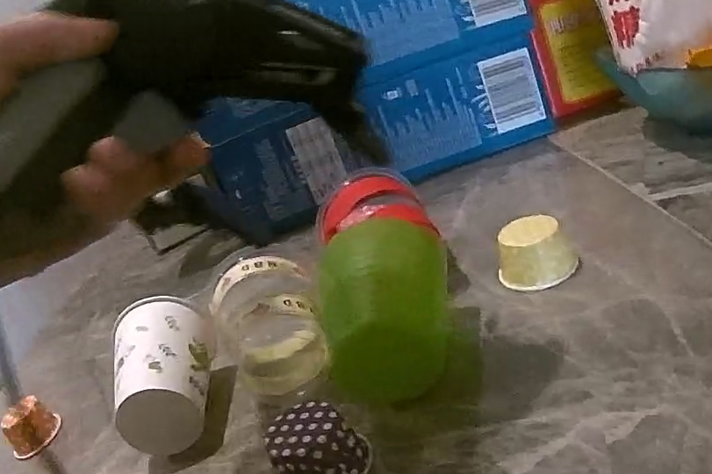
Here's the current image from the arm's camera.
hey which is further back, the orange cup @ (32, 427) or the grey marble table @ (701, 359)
the orange cup
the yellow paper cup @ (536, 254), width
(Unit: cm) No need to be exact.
5 centimeters
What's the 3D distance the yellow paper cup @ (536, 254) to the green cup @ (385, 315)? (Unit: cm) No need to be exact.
11 centimeters
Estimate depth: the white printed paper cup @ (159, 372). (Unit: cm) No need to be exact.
33 centimeters
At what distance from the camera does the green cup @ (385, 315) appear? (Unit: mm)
299 millimeters
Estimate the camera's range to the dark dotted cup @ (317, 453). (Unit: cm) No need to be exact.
28 centimeters
